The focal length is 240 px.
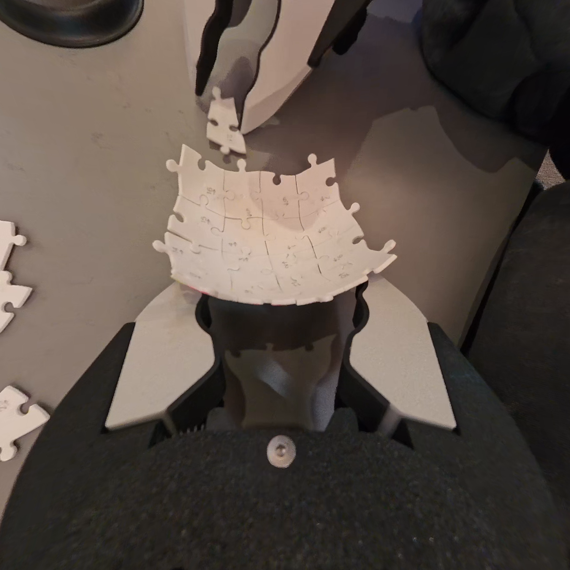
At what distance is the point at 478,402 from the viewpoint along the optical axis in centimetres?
6.2

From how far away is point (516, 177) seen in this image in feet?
0.68

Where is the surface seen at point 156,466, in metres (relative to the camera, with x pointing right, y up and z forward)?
(-0.025, -0.036, 0.047)

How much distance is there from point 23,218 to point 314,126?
0.19 m

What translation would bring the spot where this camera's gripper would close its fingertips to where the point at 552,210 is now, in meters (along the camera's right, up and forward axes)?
(0.186, 0.042, 0.022)

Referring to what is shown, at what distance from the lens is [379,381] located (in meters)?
0.07

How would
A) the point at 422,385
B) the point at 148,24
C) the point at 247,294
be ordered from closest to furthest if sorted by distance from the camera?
the point at 422,385 < the point at 247,294 < the point at 148,24

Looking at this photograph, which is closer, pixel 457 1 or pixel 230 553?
pixel 230 553

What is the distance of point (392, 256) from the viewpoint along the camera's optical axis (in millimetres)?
104

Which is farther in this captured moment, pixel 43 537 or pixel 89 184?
pixel 89 184

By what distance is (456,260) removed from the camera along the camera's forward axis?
0.18 metres

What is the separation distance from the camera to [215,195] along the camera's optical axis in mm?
140

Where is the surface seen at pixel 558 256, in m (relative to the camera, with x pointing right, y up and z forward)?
(0.163, 0.017, 0.142)

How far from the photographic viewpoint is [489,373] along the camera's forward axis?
0.14m

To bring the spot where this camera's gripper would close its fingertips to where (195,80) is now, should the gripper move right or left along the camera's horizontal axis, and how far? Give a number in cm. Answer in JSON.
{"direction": "left", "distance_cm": 5.4}

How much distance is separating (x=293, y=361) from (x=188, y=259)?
0.09 metres

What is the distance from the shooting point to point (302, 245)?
14.9 cm

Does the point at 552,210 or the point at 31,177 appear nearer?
the point at 31,177

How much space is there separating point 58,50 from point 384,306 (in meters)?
0.24

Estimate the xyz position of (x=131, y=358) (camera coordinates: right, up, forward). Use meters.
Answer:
(-0.047, -0.023, 0.073)

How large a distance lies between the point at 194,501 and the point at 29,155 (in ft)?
0.64

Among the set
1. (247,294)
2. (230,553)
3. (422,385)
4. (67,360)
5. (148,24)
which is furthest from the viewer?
(148,24)

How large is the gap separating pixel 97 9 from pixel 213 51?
77 mm

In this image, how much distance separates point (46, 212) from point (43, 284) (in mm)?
41

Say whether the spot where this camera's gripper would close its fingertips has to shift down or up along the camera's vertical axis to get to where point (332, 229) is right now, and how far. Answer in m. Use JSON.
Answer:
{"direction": "up", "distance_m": 0.024}

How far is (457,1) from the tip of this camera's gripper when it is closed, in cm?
22.2

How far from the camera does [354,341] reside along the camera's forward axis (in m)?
0.08
